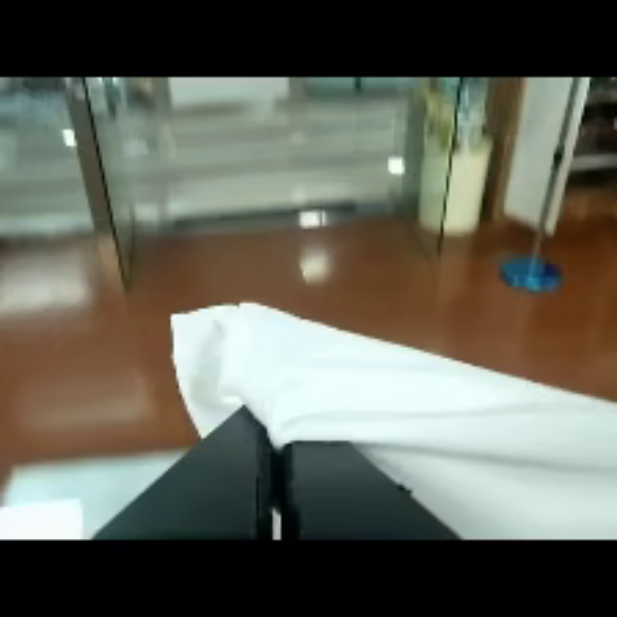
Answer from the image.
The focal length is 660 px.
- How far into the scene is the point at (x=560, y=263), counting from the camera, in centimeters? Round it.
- 130 centimeters
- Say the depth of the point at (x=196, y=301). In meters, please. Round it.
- 1.22 meters
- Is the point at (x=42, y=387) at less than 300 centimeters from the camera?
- yes
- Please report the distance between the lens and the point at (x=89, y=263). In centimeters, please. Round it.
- 135 centimeters
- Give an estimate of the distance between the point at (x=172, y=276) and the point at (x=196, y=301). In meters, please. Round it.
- 0.11 meters
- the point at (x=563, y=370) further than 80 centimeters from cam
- yes
